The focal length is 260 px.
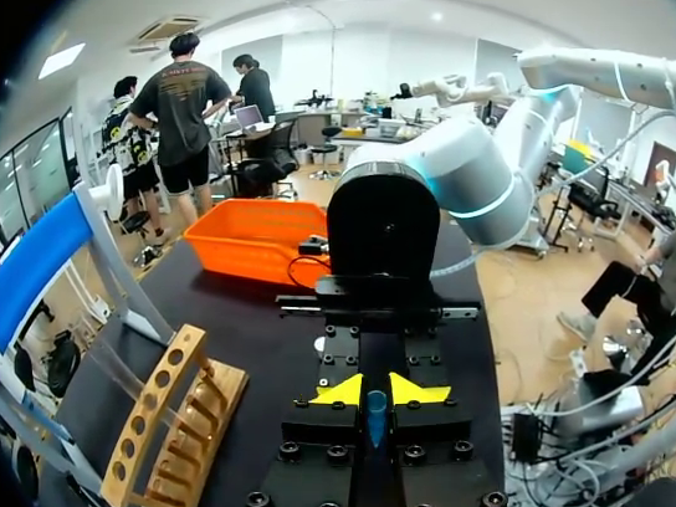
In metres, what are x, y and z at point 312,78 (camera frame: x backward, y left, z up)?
(-4.273, 0.604, 3.367)

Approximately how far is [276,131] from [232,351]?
7.349 feet

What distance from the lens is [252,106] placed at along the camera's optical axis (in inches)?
93.95

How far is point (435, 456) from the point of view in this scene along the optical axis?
5.4cm

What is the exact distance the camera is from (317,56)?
3999mm

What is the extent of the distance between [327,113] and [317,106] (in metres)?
0.59

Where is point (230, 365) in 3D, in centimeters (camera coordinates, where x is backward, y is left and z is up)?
(-31.7, 15.2, -14.8)

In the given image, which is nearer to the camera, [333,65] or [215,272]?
[215,272]

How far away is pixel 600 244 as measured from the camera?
1.97m

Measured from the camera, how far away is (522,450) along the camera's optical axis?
57.3 centimetres

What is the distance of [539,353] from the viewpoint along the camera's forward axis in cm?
103.3

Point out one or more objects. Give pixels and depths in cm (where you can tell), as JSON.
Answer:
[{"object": "rack", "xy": [169, 433]}, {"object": "tube", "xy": [374, 418], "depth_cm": 8.9}]

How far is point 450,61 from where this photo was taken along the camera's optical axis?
137.49 inches

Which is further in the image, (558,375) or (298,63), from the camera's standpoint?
(298,63)

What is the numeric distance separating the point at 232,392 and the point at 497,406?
12.94 inches

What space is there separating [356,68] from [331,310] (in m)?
5.16

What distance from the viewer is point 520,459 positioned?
55.2 cm

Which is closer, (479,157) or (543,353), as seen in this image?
(479,157)
